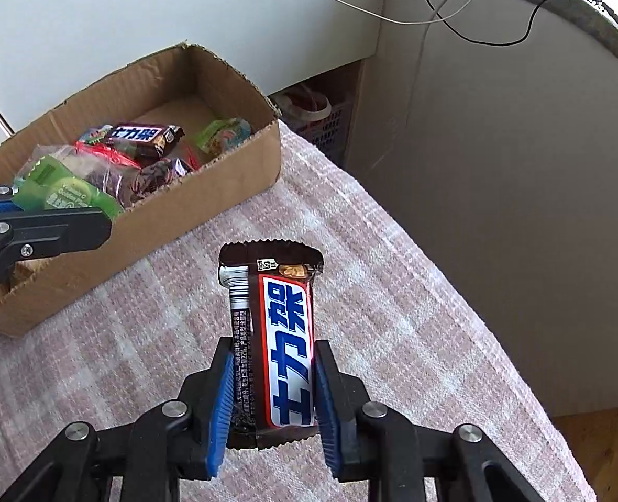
I want to know how far the pink checked cloth at (x=398, y=344) is from the camera. 195 millimeters
What's the distance to the brown chocolate bar at (x=277, y=339) from the camera position? 106 millimeters
how far is the pink checked cloth at (x=398, y=344) from the brown chocolate bar at (x=277, y=339) in real life 115 millimeters
Estimate how far from the lens the point at (x=524, y=356) is. 630 millimeters
What's the camera depth reading for the point at (x=39, y=312)? 164 millimeters
Say which is nearer to the lens: the green packet at (x=63, y=193) or the point at (x=442, y=84). the green packet at (x=63, y=193)
Which one is more distant from the lens: the point at (x=286, y=339) or the point at (x=41, y=417)? the point at (x=41, y=417)
